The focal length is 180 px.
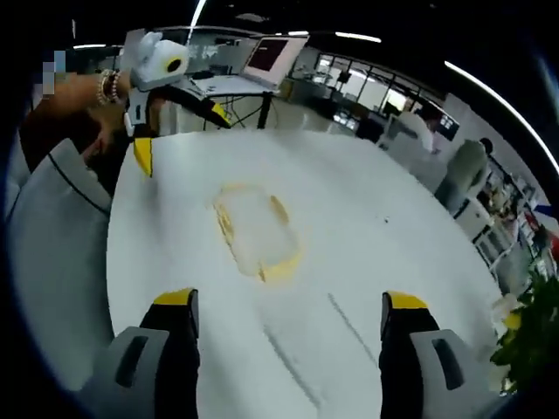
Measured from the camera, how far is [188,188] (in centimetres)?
32.9

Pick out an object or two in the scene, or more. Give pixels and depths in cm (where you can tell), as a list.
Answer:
- clear food container (258,229)
- monitor (272,54): 52.7 cm

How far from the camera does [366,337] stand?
0.215 meters

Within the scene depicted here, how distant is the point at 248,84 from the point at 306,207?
536 millimetres

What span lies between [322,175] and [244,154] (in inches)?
8.76

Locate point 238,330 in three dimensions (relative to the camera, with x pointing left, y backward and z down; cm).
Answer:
(5.8, -18.9, 14.5)

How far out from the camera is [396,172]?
2.496ft

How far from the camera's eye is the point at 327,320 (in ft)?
0.743

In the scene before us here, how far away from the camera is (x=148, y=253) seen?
216mm

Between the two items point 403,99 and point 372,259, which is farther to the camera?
point 403,99

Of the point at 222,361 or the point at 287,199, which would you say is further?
the point at 287,199

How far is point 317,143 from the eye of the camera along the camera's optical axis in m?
0.675

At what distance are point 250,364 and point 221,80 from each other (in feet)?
2.755

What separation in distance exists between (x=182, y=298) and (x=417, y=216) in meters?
0.677

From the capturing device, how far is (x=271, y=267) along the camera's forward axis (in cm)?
26.2

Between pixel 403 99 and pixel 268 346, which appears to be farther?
pixel 403 99

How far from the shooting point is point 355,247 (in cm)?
34.0

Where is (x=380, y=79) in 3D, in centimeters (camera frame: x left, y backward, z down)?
(-254.1, -353.4, -357.6)
